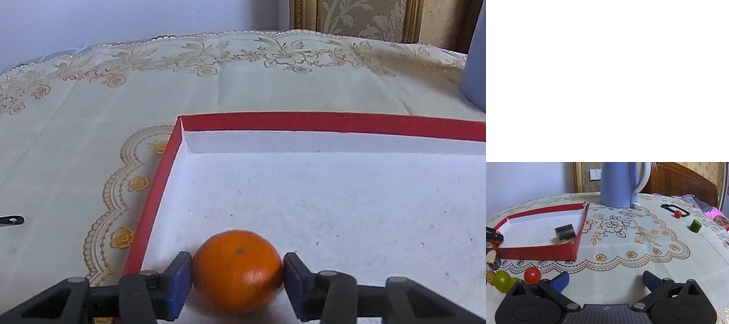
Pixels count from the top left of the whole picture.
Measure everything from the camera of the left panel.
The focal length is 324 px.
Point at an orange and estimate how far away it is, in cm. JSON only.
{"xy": [236, 272], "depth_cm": 13.3}
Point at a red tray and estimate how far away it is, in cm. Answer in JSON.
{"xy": [335, 124], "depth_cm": 24.0}
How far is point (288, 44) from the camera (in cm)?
46.5
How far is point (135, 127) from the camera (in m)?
0.300
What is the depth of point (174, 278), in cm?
11.3
